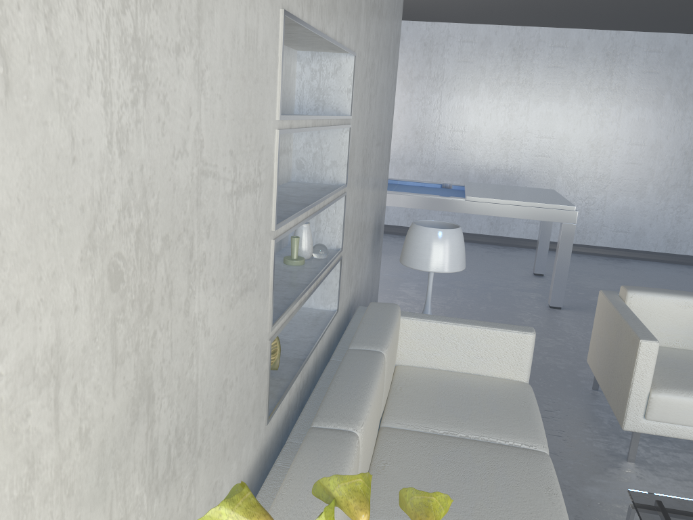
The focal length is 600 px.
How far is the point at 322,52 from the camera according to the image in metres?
2.18

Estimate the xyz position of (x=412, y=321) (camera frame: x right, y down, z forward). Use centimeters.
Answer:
(29, 27, 268)

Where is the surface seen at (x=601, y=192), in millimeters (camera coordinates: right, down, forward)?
(2941, -777, 6927)

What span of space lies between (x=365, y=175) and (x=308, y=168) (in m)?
0.54

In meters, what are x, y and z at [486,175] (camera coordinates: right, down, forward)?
(1.66, -1.01, 7.12)

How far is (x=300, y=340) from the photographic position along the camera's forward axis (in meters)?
2.07

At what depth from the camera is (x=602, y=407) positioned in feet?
10.7

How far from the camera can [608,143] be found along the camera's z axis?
22.3 feet

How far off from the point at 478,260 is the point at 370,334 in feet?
14.4

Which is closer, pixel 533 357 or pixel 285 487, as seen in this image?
pixel 285 487

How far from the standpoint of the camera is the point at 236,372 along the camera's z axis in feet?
4.08

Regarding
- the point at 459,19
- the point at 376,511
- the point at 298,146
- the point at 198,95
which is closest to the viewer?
the point at 198,95

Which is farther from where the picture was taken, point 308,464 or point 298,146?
point 298,146

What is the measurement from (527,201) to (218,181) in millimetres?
4157

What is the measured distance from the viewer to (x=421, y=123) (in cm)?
712

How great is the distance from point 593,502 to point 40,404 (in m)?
2.39

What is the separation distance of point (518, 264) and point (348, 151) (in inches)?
179

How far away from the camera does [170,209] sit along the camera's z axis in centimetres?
87

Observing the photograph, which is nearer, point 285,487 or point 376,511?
point 285,487

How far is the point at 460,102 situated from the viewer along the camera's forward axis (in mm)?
6983

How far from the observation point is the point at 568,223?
4.76 meters

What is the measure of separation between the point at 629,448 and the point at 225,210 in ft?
7.99

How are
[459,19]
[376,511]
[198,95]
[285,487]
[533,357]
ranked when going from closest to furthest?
1. [198,95]
2. [285,487]
3. [376,511]
4. [533,357]
5. [459,19]
